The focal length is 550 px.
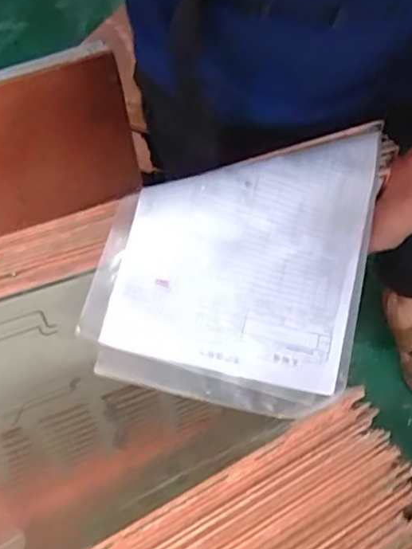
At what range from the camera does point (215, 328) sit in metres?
0.48

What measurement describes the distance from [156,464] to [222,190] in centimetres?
51.5

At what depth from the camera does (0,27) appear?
7.613ft

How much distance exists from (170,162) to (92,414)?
31.9cm

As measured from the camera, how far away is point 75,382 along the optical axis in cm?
59.1

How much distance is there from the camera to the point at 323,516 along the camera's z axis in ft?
1.29

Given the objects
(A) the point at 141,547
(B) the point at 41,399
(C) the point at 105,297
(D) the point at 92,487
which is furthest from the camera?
(D) the point at 92,487

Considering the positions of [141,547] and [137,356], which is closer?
[141,547]

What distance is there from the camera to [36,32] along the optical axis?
2316mm

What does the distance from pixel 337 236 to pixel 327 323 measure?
83 mm

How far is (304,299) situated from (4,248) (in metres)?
0.26

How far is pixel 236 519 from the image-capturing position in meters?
0.39

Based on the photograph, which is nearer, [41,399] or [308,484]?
[308,484]

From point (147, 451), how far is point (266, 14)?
2.131 ft

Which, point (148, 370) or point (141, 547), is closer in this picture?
point (141, 547)

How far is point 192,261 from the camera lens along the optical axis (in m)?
0.48

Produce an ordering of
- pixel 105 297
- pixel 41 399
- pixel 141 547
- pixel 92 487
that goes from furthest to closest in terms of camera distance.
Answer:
pixel 92 487
pixel 41 399
pixel 105 297
pixel 141 547

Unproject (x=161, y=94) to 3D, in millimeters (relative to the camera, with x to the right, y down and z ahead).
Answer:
(-50, -203, 636)

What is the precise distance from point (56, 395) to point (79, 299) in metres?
0.16

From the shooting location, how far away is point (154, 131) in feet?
2.20

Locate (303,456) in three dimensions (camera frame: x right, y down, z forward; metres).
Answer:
(0.074, 0.139, 0.411)

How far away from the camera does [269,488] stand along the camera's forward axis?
1.312 feet

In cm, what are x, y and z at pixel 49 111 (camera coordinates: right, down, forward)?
(-23.9, -24.9, 86.7)
